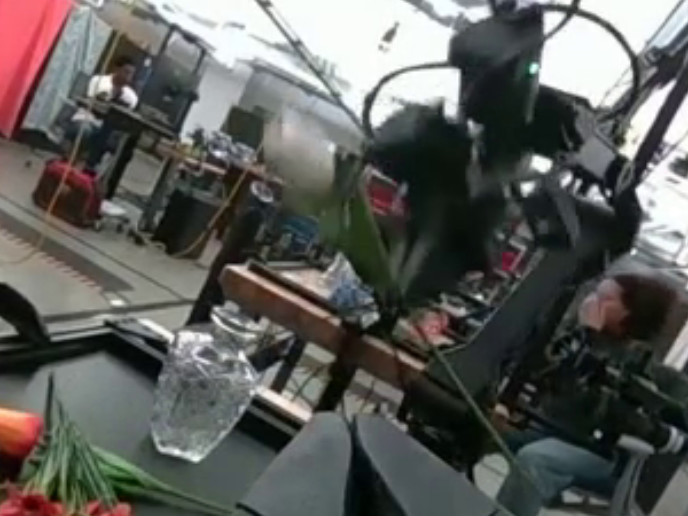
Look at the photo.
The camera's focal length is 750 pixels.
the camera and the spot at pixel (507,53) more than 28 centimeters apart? Yes.
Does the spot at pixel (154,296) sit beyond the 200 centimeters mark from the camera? Yes.
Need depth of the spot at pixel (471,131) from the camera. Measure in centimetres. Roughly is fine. 55 centimeters.
